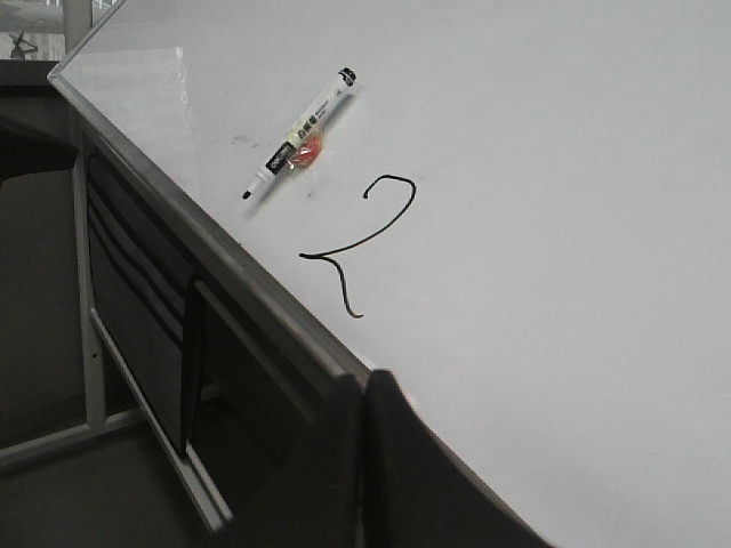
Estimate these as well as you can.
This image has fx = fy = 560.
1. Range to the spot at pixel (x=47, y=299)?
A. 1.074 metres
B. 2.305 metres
A.
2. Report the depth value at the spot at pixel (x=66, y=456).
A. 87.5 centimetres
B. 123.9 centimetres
B.
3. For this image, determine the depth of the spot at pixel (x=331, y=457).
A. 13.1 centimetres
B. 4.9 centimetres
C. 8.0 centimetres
C.
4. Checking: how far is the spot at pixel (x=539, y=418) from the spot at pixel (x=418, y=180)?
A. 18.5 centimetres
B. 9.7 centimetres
A.
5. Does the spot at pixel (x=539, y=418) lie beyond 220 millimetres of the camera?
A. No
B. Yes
B.
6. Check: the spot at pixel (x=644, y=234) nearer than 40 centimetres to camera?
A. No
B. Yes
B.
